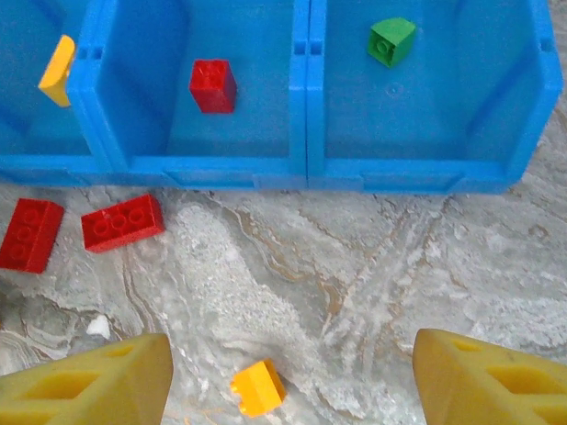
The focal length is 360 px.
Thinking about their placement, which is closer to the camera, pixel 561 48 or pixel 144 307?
pixel 144 307

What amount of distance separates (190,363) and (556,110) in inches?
15.39

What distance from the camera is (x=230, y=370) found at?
0.930 ft

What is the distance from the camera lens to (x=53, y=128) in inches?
14.52

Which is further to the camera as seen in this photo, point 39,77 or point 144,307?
point 39,77

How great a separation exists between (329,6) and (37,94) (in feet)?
1.06

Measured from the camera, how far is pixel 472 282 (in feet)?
0.93

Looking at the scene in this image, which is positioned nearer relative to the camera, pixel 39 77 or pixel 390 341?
pixel 390 341

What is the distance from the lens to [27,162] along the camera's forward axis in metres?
0.29

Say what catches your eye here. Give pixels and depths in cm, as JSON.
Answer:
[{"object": "blue bin", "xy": [301, 167], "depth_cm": 26.2}]

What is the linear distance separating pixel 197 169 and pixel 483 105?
0.766ft

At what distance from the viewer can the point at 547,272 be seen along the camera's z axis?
0.921 feet

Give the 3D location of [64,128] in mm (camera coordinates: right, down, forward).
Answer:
(-224, -87, 367)

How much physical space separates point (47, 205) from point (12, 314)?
3.96 inches

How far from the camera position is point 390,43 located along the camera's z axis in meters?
0.33

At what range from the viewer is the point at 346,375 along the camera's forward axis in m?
0.27

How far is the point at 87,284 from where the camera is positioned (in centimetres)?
31.8

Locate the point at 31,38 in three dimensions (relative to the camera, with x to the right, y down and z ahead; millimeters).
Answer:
(-261, -181, 373)
